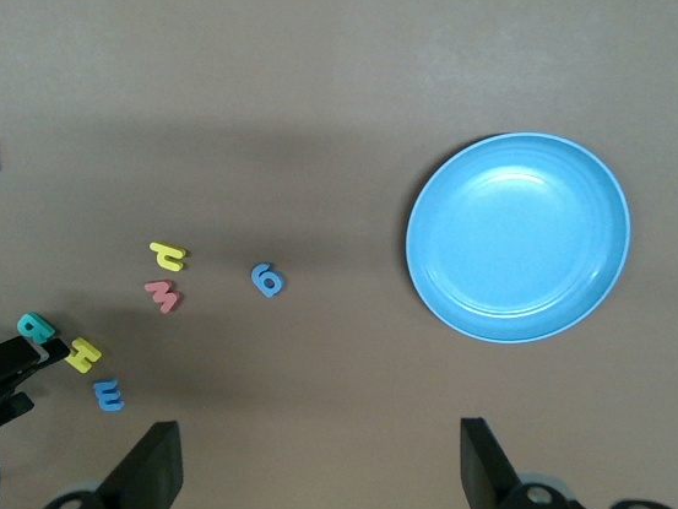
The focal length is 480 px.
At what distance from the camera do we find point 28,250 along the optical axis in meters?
0.495

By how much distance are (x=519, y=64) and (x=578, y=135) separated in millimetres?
82

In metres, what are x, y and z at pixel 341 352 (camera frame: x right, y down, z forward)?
(0.003, 0.102, 0.496)

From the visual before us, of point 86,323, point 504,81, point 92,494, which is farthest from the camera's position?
point 86,323

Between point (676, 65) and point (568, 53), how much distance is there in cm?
9.1

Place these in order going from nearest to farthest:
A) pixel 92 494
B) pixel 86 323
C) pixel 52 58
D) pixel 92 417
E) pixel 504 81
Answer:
pixel 92 494 < pixel 504 81 < pixel 52 58 < pixel 86 323 < pixel 92 417

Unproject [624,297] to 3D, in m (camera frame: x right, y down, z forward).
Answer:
(0.278, 0.042, 0.450)

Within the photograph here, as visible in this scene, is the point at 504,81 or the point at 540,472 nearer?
the point at 504,81

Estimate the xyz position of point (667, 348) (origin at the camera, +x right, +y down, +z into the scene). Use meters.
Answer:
(0.329, 0.094, 0.461)

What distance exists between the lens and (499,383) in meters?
0.490

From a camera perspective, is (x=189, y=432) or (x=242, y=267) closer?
(x=242, y=267)

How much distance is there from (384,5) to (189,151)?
0.218m

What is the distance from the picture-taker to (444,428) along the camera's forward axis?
20.17 inches

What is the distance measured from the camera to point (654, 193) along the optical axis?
0.419m

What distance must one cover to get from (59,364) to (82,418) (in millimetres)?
71

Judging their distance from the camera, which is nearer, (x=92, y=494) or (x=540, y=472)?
(x=92, y=494)

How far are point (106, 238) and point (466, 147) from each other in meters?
0.364

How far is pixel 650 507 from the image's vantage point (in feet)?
0.307

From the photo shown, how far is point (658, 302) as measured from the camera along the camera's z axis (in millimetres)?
448

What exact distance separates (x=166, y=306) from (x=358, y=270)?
0.201 meters

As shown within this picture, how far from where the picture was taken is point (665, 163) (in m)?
0.411

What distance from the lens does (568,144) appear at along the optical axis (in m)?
0.388

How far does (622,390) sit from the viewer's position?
0.479 metres
